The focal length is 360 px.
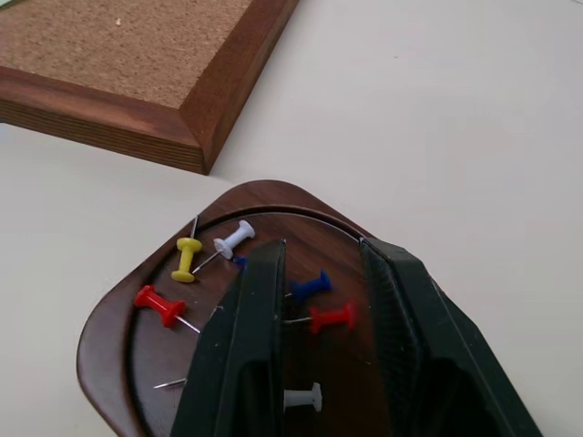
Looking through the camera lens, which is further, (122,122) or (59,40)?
(59,40)

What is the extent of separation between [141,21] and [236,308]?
0.570ft

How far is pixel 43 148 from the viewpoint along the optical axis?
149 mm

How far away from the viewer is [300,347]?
0.103m

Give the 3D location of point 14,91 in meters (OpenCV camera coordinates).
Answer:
(-0.110, -0.051, 0.143)

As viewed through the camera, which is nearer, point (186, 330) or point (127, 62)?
point (186, 330)

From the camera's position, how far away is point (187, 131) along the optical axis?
0.458 feet

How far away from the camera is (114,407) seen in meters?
0.092

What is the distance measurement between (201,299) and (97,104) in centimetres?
9.3

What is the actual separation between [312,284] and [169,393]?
51 millimetres

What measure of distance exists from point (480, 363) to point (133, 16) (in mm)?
209

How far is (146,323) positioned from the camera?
104 millimetres

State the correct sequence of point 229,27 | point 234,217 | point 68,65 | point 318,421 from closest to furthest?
1. point 318,421
2. point 234,217
3. point 68,65
4. point 229,27

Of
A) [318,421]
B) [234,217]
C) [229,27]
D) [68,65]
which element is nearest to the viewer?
[318,421]

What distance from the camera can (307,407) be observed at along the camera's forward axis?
9.2 cm

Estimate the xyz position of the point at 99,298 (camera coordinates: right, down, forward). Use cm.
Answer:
(-6.2, 2.6, 11.8)

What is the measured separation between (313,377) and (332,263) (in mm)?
37

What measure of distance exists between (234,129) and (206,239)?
6.3 centimetres

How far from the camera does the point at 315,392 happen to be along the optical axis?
93 mm

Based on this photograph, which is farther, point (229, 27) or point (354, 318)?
point (229, 27)

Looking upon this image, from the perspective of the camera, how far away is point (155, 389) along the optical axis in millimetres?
94

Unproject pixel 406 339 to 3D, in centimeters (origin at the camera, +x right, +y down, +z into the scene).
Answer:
(2.2, 2.2, 6.6)

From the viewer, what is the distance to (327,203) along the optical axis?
0.143m
